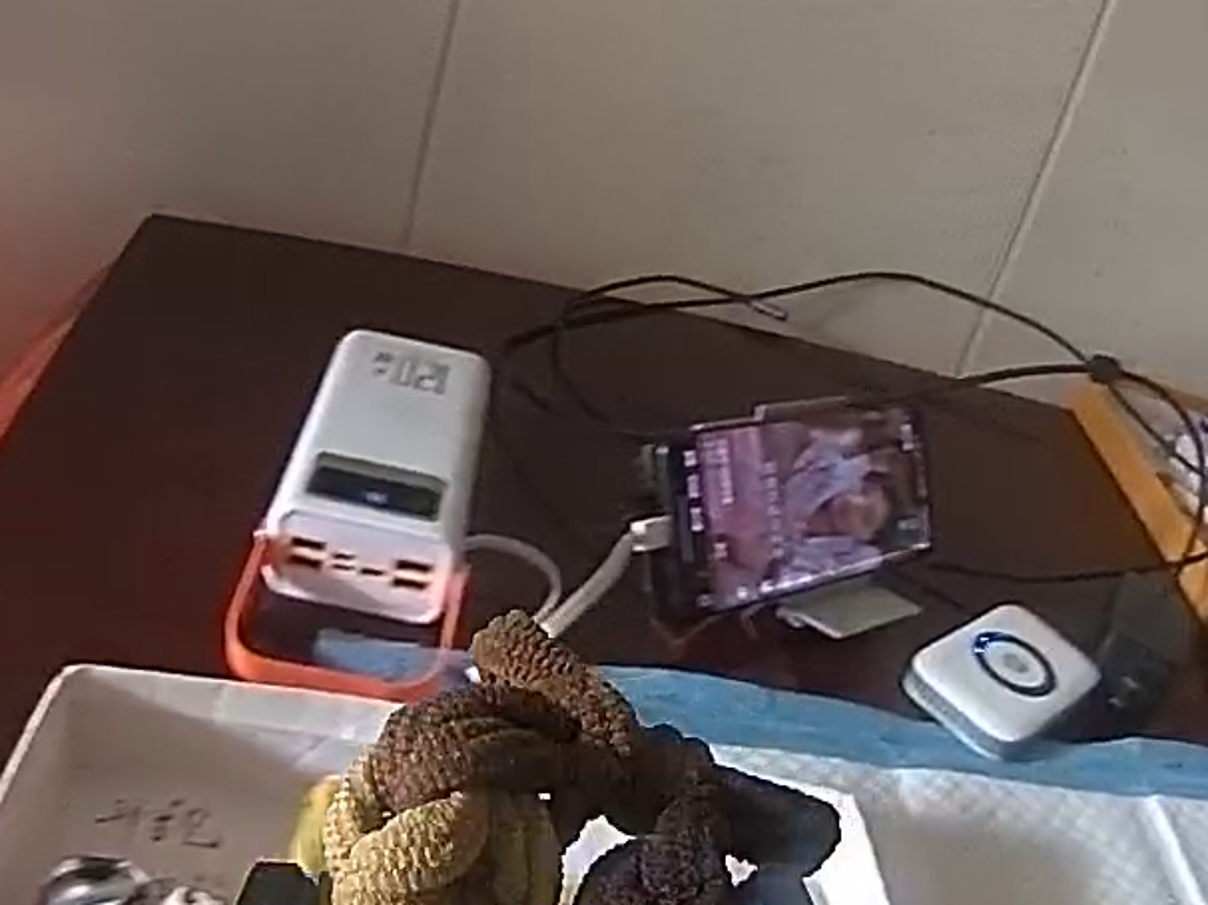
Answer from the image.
A grasp on the phone requires a jaw opening of about 78 mm.
The phone lies at roughly 500 mm from the camera.
